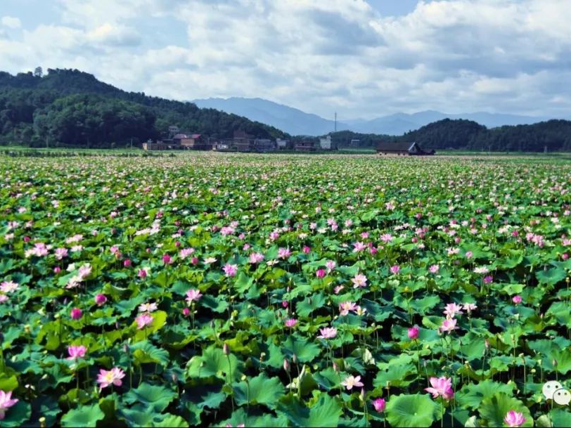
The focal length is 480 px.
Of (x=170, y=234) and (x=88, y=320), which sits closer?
(x=88, y=320)

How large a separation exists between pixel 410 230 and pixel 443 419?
449 centimetres

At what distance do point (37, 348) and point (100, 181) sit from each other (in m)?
10.7

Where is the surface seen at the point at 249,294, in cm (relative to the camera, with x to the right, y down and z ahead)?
(-27, 61, 366)

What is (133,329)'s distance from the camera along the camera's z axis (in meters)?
2.89

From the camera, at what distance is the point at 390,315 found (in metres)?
3.44

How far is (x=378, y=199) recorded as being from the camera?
31.4ft

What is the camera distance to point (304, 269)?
14.3 ft

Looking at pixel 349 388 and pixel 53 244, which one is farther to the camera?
pixel 53 244

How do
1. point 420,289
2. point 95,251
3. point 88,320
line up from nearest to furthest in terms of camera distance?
1. point 88,320
2. point 420,289
3. point 95,251

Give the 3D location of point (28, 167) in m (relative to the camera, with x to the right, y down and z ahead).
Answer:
(-9.46, -1.71, 18.42)

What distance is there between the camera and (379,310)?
3445mm

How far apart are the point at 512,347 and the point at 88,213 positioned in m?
6.66

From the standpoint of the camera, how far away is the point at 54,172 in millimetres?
15959

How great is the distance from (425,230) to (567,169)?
20.9 meters

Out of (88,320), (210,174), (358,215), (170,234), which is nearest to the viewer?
(88,320)

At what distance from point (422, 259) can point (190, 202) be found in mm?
5301

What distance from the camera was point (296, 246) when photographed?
17.6 ft

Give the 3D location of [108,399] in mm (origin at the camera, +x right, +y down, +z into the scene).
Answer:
(-730, 770, 2049)

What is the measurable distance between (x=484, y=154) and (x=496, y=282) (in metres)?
78.6

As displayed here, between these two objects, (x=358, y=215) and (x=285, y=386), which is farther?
(x=358, y=215)

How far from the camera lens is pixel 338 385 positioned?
234cm

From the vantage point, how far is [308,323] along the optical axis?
319cm
